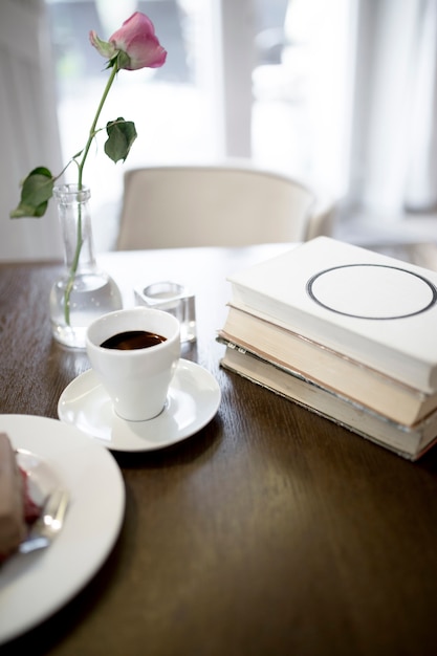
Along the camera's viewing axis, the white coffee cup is 0.62 m out.
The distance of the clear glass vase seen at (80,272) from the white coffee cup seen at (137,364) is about 0.17 m.
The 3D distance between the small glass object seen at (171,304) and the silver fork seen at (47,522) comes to 0.25 m.
